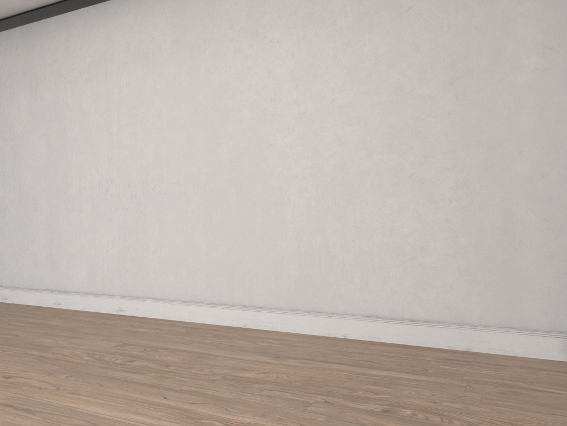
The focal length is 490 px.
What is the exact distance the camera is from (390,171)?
112 inches

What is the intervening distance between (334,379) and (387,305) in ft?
2.63

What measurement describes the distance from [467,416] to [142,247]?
264 cm

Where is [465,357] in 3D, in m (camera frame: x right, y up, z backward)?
(0.93, -0.71, -2.51)

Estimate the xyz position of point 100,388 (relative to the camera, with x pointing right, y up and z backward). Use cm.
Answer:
(-78, -73, -209)

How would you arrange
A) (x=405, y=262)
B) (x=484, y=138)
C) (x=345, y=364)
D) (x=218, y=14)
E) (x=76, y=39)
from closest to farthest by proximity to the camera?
1. (x=345, y=364)
2. (x=484, y=138)
3. (x=405, y=262)
4. (x=218, y=14)
5. (x=76, y=39)

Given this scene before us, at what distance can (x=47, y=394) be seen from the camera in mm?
2014

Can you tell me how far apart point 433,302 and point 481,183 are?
2.30 ft

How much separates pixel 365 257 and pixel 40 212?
2.89 m

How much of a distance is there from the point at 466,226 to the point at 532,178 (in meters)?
0.40

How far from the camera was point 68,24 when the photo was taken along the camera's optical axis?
407cm

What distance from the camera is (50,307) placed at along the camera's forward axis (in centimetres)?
412

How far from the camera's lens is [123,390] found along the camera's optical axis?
2.05 meters

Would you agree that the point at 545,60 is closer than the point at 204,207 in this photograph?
Yes

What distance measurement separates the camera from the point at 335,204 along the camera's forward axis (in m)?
3.00

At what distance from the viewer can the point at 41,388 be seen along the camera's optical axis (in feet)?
6.85

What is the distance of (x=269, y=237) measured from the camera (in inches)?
126

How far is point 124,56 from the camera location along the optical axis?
3784 mm

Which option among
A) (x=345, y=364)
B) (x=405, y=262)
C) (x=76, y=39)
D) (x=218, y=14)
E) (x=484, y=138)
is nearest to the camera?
(x=345, y=364)

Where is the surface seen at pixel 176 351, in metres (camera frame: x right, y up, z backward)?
(-0.58, -0.73, -2.66)

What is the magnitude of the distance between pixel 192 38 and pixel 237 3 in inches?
16.3

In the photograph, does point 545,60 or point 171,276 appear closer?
point 545,60

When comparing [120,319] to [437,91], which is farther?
[120,319]
